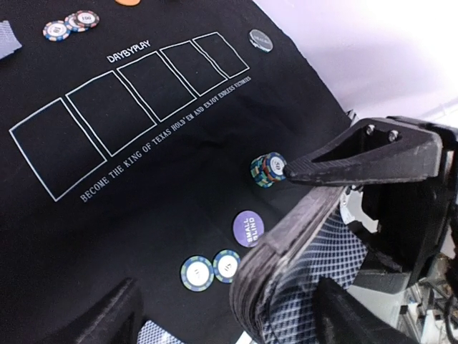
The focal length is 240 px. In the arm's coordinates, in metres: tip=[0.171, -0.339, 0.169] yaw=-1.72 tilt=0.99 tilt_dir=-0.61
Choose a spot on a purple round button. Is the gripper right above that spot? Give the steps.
Purple round button: at (248, 225)
Where the gripper would land: (227, 292)
Offset right in the image: about 0.135 m
Offset up in the image: about 0.064 m
Image right, in the arm's axes = (cos(yaw), sin(yaw)) = (cos(-1.72), sin(-1.72)) = (-0.149, -0.989)
Image up, in the arm's axes = (-sin(yaw), cos(yaw)) = (0.989, -0.149)
Move = offset right * image right + offset up * image up = 0.135 * (-0.149, -0.989) + 0.064 * (0.989, -0.149) = (0.043, -0.143) m
Goal = tip + move = (0.171, -0.339) + (0.043, -0.143) = (0.214, -0.482) m
Distance to move = sqrt(0.043^2 + (-0.143)^2) = 0.149 m
Lined up (within 0.02 m)? 0.149 >= 0.02, so no
